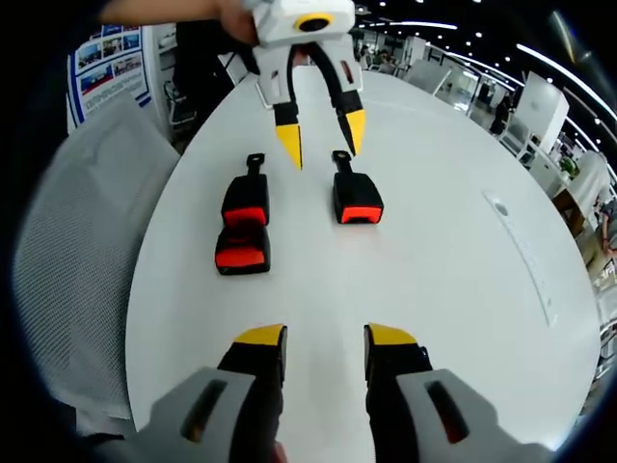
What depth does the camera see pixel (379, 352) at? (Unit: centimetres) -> Somewhere near 7.8 centimeters.
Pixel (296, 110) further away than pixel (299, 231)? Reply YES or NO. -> NO
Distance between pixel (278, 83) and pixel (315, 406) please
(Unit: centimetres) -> Looks like 27.7 centimeters.
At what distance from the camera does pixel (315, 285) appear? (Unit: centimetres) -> 18.5 centimeters or so.
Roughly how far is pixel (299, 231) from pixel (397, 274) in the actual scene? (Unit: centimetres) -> 11.4 centimeters
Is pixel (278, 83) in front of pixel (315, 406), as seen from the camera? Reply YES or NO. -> NO
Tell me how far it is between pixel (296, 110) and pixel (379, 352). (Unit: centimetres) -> Approximately 19.5 centimeters.
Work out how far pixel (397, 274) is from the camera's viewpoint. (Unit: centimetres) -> Approximately 19.5 centimeters.
